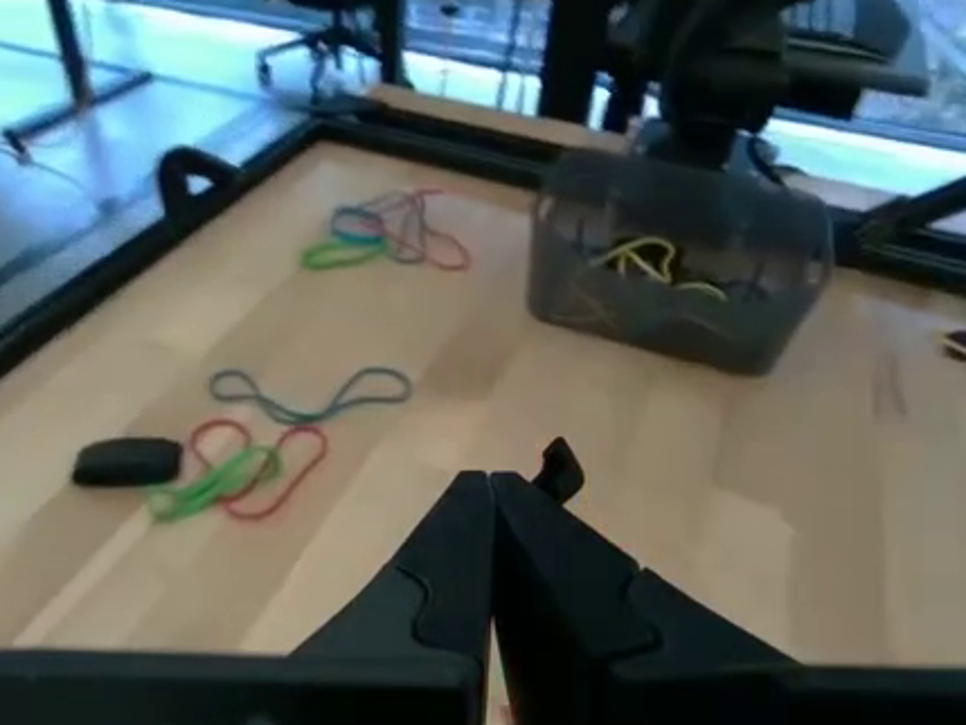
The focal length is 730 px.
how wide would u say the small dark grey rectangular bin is 18.3 centimeters or so.
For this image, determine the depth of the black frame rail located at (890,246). Maybe 60.0 centimeters.
